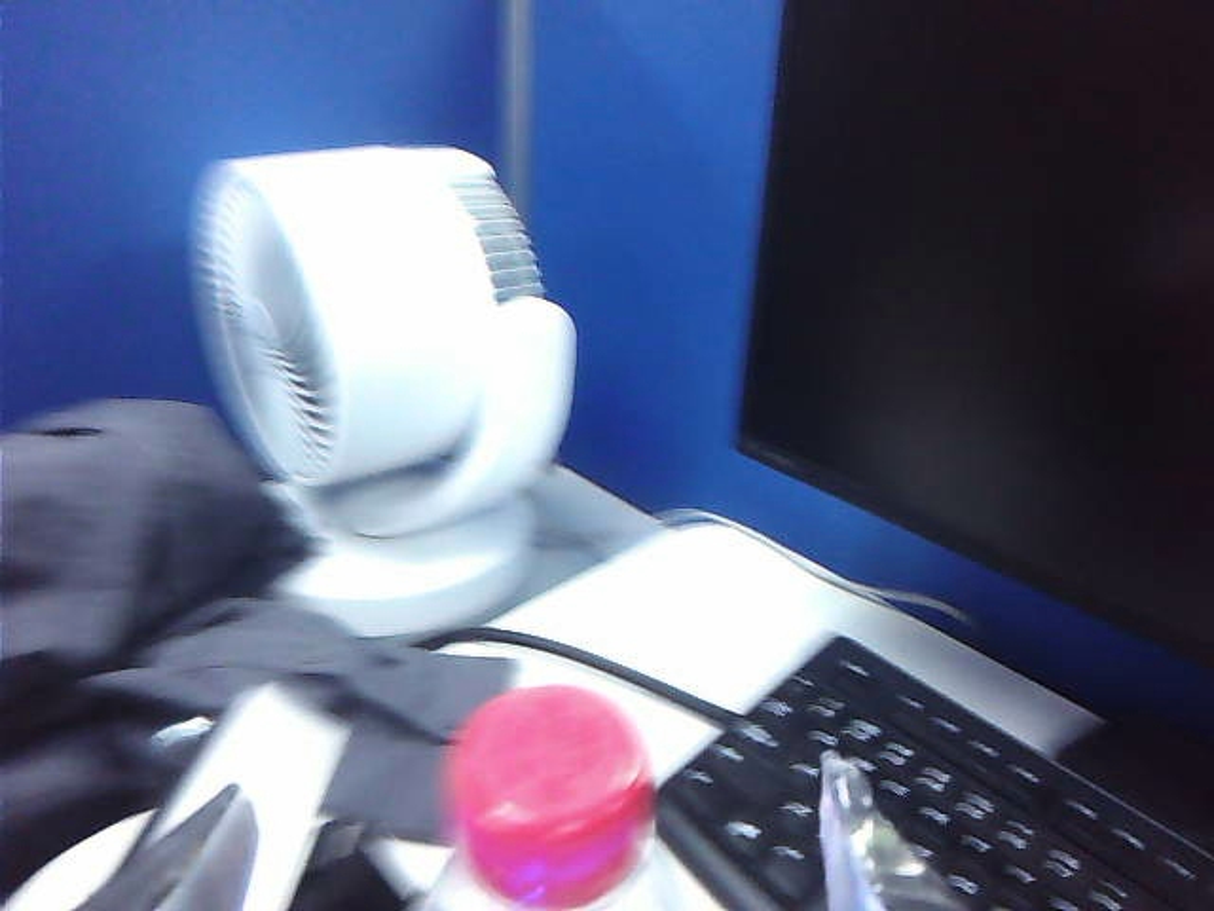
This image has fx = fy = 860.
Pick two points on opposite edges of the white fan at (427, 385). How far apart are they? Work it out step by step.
True size: about 22.8 cm
Endpoints: (228, 406), (572, 371)
Size in the image = sqrt((572 - 228)^2 + (406 - 371)^2) = 346 px
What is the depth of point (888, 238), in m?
0.35
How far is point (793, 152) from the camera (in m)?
0.37
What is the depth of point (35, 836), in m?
0.37
